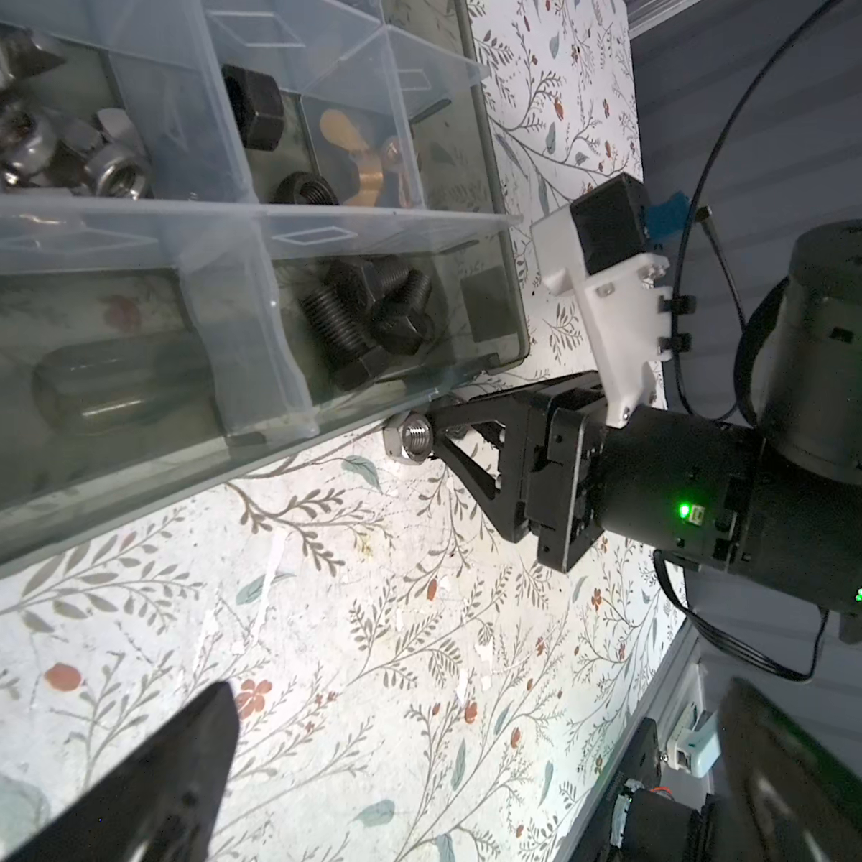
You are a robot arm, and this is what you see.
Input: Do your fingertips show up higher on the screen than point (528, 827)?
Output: Yes.
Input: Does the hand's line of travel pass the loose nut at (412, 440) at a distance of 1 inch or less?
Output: No
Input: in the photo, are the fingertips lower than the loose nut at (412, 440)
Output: Yes.
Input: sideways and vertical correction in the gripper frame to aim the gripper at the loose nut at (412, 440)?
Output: To center the loose nut at (412, 440) on the tool axis, the gripper moves 1.2 inches left and 1.1 inches down.
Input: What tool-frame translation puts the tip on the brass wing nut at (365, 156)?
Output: Move 1.8 inches left, 3.7 inches up and 6.9 inches forward.
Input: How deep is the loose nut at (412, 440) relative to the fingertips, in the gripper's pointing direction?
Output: The loose nut at (412, 440) is 6.3 inches ahead.
